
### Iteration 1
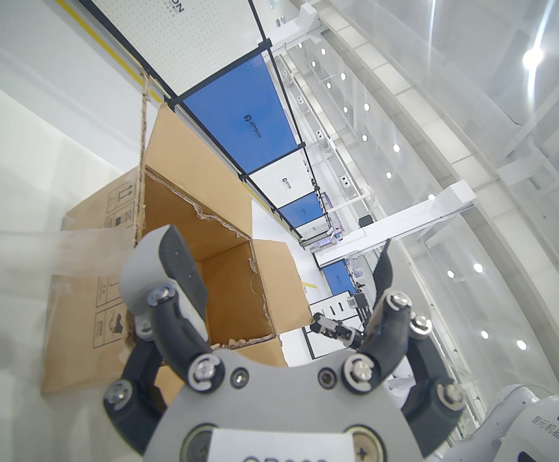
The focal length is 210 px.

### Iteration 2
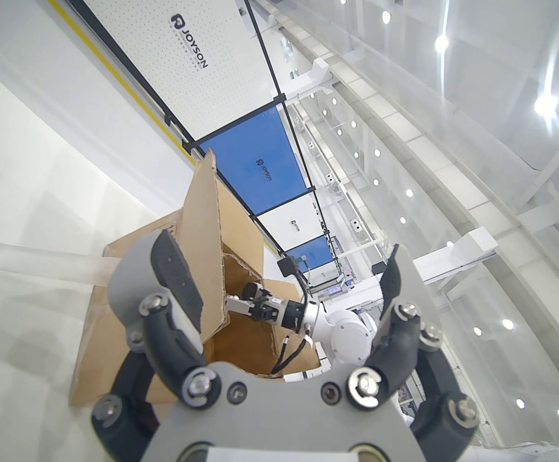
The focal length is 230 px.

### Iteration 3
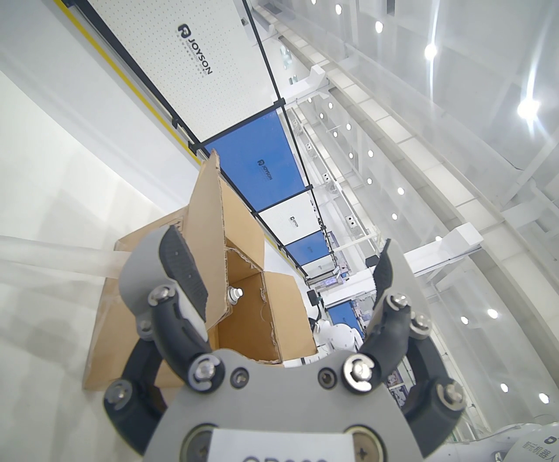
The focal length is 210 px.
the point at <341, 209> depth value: 7.28 m
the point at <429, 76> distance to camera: 4.56 m
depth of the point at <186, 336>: 0.07 m
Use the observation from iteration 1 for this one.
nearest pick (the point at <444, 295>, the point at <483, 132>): the point at <483, 132>
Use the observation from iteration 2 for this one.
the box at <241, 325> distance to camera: 0.54 m
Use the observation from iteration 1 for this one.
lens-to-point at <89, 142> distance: 1.05 m
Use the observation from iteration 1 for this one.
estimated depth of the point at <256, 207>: 3.46 m
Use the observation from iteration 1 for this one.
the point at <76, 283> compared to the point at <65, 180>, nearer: the point at <76, 283>
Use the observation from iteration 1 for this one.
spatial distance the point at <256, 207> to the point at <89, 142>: 2.48 m
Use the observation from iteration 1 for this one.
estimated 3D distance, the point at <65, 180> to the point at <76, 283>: 0.22 m
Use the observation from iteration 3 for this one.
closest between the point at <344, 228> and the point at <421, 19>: the point at <421, 19>
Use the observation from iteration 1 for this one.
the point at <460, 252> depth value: 5.17 m
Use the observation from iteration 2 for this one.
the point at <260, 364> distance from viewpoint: 0.49 m
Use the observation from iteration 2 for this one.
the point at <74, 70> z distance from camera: 1.27 m
